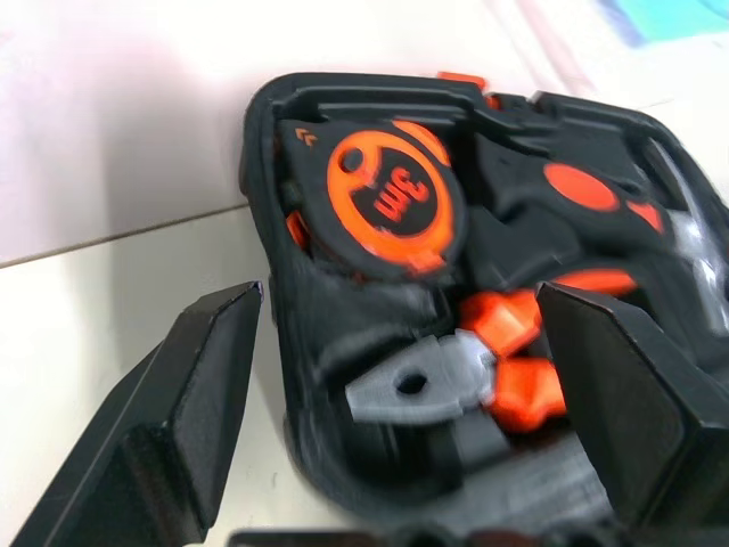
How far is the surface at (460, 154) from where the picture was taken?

Its depth is about 17.4 centimeters.

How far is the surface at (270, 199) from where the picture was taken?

Its depth is about 13.0 centimeters.

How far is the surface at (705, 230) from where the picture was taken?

Its depth is about 21.8 centimeters.

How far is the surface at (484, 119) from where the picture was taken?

Its depth is about 17.4 centimeters.

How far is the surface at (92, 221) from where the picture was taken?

Its depth is about 12.9 centimeters.

